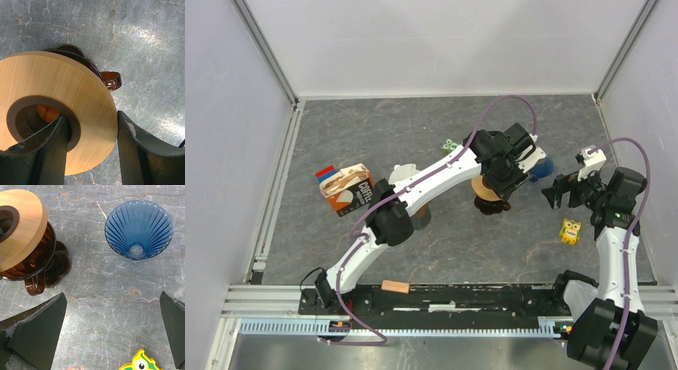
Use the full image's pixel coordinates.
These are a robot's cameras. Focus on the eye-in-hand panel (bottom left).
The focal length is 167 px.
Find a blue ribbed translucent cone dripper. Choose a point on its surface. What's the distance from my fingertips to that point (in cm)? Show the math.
Where the fingertips would meet: at (112, 296), depth ≈ 15.0 cm
Blue ribbed translucent cone dripper: at (138, 227), depth ≈ 27.6 cm
Ahead = object depth − fingertip depth = 27.6 − 15.0 = 12.6 cm
Right of the fingertips ≈ 4.2 cm
Down from the fingertips ≈ -10.0 cm
Distance = √(ahead² + right² + down²) = √(12.6² + 4.2² + (-10.0)²) = 16.6 cm
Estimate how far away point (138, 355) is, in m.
0.248
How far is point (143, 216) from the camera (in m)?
0.257
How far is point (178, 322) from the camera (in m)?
0.107
